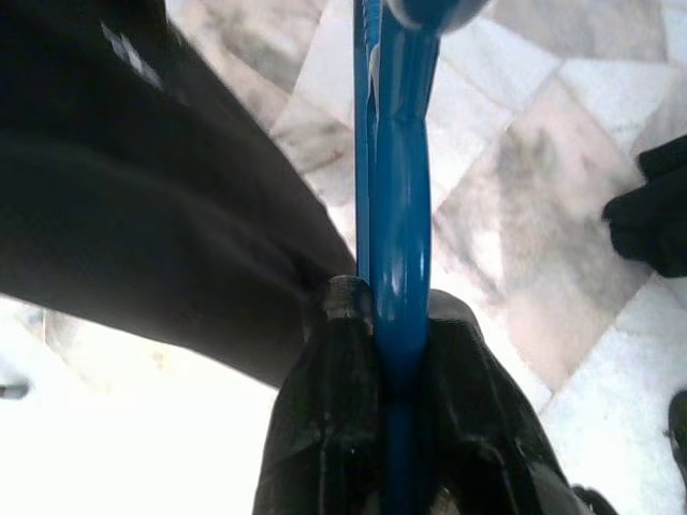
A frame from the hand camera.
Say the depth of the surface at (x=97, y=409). Roughly 74.6 centimeters.
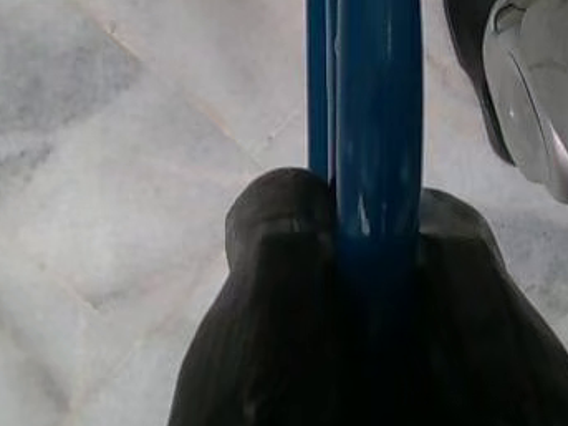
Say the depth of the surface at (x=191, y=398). Roughly 6.8 centimeters.
